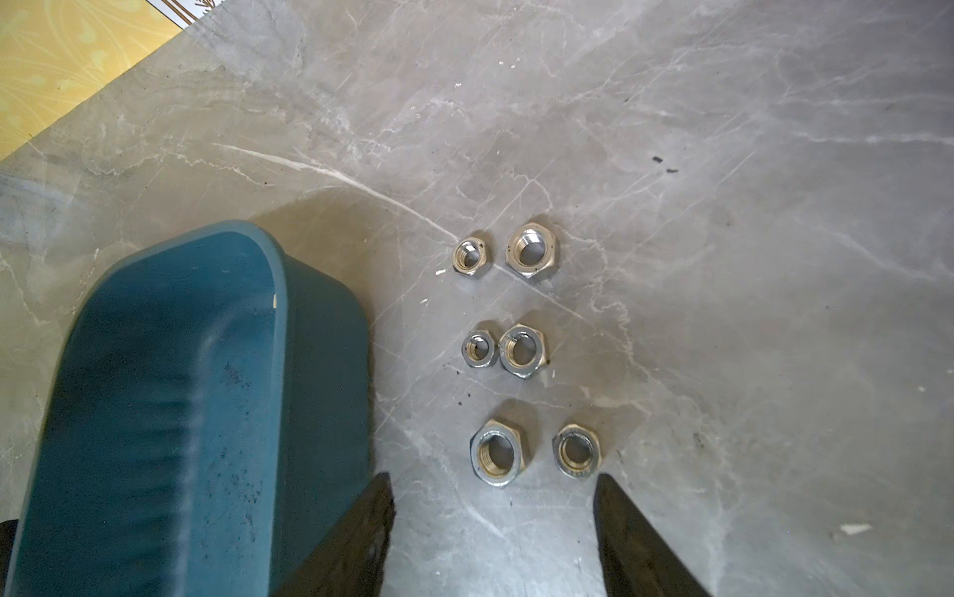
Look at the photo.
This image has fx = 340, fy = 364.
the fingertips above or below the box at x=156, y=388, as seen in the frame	below
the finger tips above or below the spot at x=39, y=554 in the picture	above
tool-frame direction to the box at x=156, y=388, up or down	down
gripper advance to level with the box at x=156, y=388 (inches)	3.9
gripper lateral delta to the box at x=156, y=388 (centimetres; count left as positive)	20.6
